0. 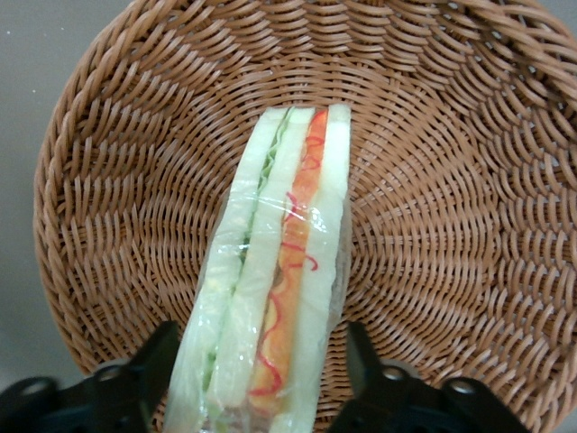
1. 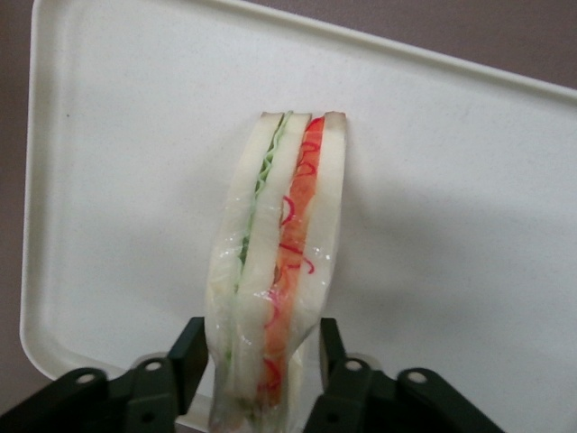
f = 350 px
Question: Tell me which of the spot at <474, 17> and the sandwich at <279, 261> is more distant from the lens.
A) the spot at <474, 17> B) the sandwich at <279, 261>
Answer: A

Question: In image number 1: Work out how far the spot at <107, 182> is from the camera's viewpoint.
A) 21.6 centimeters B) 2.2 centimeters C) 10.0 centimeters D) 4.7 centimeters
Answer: A

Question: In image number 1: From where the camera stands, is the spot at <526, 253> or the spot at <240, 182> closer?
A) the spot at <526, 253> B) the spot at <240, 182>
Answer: B

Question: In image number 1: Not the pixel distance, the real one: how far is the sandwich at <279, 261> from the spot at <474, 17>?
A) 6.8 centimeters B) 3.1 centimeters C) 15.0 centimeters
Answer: C

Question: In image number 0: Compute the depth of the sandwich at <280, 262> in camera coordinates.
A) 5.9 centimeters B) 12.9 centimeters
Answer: B

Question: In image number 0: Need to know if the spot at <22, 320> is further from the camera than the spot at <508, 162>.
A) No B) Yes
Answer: B

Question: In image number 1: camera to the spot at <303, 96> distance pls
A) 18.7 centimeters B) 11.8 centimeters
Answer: A

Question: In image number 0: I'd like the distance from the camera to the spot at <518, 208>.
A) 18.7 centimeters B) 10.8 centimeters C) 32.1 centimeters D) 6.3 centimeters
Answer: A

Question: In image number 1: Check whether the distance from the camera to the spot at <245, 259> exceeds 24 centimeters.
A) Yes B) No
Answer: B

